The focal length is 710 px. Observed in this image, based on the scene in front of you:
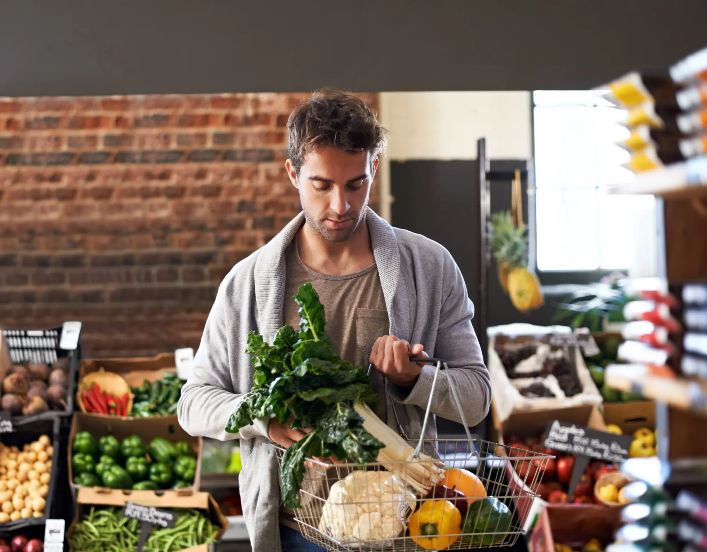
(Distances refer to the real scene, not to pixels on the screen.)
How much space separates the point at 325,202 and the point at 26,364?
7.91 ft

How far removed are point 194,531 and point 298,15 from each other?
90.0 inches

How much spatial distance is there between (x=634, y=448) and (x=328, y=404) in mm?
2389

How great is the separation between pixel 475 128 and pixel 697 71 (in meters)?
3.74

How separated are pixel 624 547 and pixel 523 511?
12.2 inches

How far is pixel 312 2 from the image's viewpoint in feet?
9.45

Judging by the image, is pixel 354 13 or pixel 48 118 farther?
pixel 48 118

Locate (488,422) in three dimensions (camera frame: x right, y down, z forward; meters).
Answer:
(0.70, 0.76, 3.64)

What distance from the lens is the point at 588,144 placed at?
484cm

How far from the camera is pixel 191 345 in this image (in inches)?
165

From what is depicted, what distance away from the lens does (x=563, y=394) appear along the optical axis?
3.44m

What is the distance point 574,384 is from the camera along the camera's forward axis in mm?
3500

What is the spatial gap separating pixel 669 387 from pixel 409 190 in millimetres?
3624

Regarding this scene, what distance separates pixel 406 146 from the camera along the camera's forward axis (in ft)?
15.4

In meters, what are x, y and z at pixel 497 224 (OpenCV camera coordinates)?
(0.88, -0.32, 4.32)

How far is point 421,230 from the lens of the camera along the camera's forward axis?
4.59 meters

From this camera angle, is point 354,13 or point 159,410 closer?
point 354,13

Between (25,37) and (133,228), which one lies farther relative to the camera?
(133,228)

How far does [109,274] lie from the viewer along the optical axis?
4.12 metres

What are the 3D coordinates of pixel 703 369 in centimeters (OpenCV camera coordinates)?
(55, 15, 111)

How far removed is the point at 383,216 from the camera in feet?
15.2
